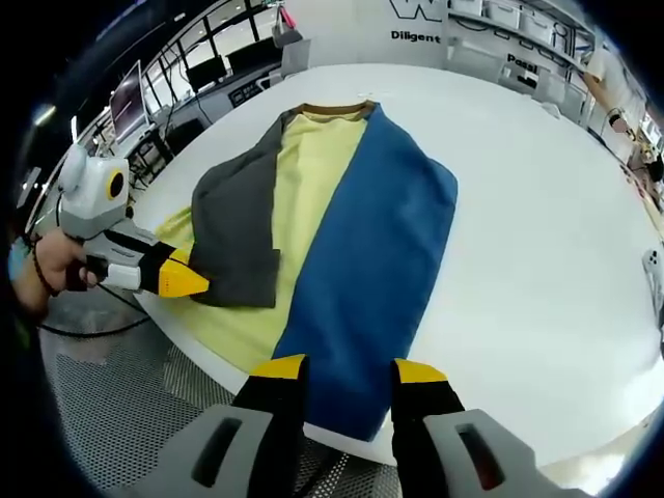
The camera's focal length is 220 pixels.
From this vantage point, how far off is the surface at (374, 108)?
The camera is 30.6 centimetres from the surface at (374, 108).
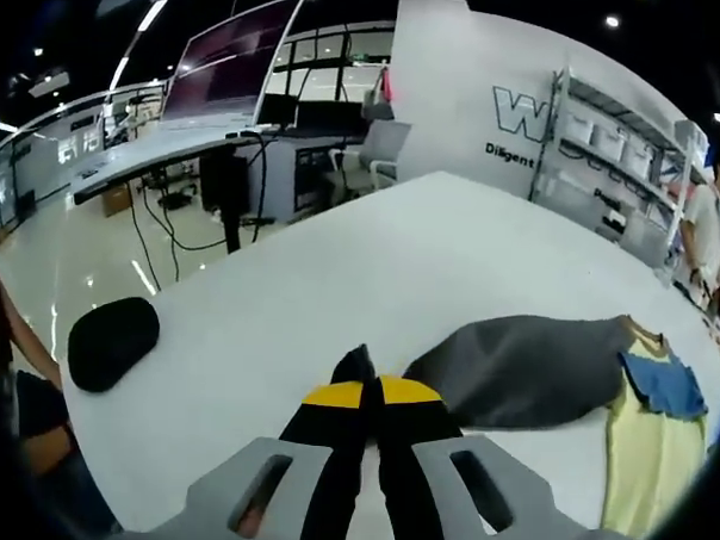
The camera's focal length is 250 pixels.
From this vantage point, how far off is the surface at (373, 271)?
The camera is 26.7 centimetres from the surface at (373, 271).
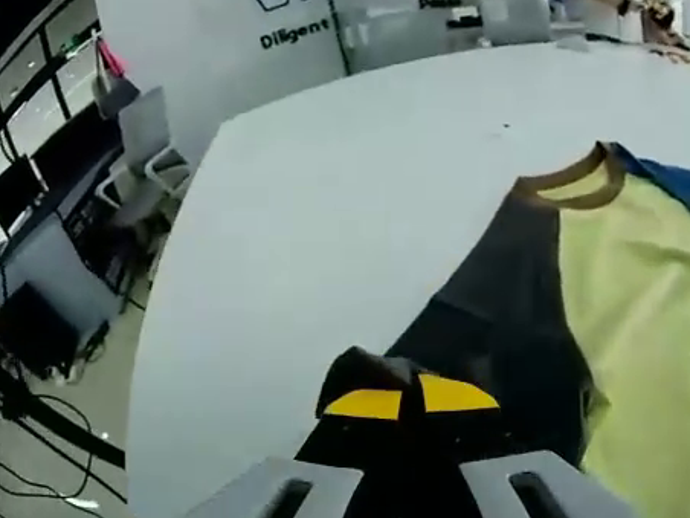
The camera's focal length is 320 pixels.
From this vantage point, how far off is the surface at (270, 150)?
The camera is 51.8 centimetres from the surface at (270, 150).
